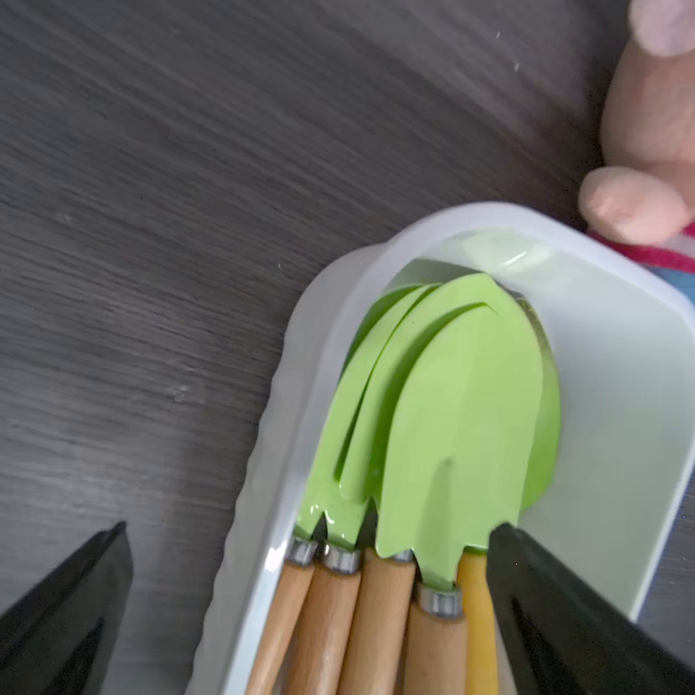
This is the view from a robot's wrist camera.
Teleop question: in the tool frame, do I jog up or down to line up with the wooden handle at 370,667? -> down
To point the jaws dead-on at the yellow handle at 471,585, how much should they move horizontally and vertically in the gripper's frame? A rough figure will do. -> 7 cm right; 6 cm down
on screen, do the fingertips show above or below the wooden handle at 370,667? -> above
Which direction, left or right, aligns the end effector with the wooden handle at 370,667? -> right
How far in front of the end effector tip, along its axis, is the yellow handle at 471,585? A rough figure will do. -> 3 cm
